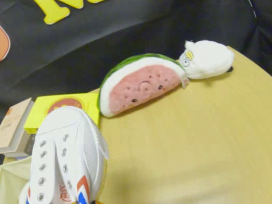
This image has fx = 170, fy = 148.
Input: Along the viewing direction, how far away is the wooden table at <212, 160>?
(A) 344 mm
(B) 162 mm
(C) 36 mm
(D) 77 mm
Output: A
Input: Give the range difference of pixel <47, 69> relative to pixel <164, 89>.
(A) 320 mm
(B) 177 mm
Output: B
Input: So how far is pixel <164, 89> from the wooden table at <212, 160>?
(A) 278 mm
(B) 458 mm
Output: A
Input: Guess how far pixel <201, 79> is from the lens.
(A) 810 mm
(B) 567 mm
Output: B
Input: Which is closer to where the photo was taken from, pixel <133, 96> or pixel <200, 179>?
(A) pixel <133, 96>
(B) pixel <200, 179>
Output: B
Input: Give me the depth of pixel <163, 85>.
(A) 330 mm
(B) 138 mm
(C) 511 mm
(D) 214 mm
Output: C
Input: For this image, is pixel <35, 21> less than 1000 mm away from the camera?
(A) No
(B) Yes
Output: B
